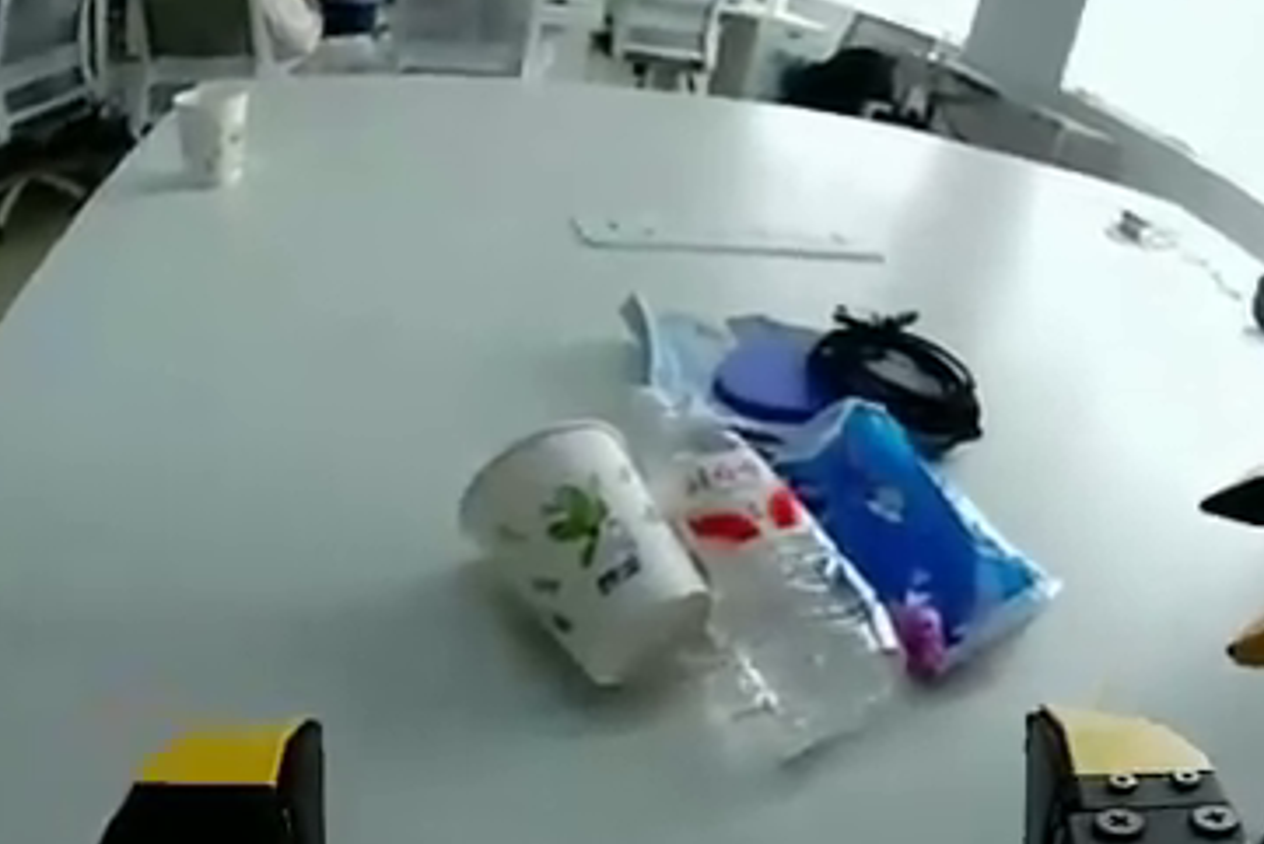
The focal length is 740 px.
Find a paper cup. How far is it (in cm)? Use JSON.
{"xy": [586, 548], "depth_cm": 24.9}
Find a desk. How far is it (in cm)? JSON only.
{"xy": [334, 250], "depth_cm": 49.5}
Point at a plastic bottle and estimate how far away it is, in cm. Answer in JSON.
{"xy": [782, 583], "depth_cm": 26.2}
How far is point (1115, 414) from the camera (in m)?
0.53
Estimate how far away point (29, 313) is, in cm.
36.6
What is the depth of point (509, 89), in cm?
95.4
